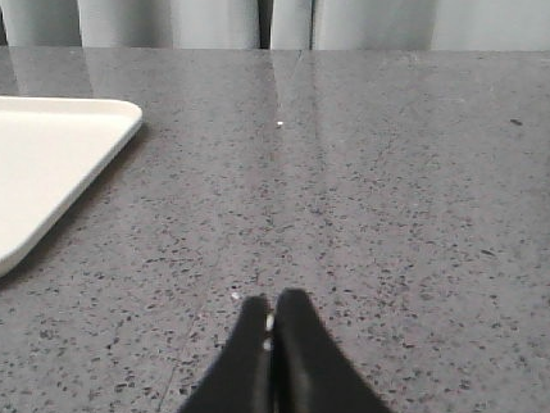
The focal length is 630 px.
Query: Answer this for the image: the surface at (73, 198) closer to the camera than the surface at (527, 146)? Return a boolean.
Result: true
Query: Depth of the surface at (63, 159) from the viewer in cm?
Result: 39.2 cm
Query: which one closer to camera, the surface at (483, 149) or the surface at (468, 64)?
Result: the surface at (483, 149)
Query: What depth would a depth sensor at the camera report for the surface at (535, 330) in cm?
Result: 24.8 cm
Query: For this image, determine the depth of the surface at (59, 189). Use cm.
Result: 35.7 cm
